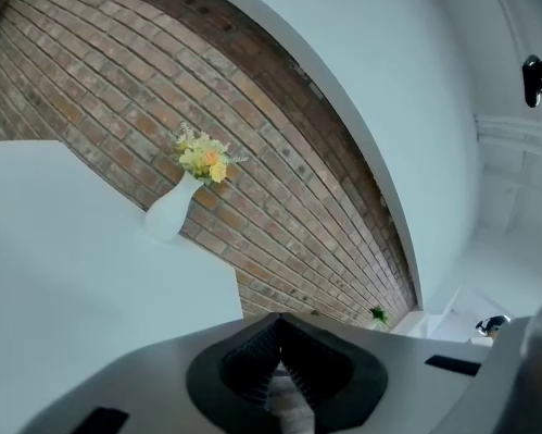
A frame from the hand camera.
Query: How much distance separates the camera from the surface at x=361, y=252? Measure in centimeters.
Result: about 78.1 centimeters
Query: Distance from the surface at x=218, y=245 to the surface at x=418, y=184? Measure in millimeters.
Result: about 883 millimeters
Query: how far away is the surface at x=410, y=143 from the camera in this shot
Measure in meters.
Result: about 0.500 meters
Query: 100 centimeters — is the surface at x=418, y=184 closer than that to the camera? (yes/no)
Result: yes
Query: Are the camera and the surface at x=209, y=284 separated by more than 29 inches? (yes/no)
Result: no
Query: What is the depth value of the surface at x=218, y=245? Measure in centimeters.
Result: about 54.6 centimeters
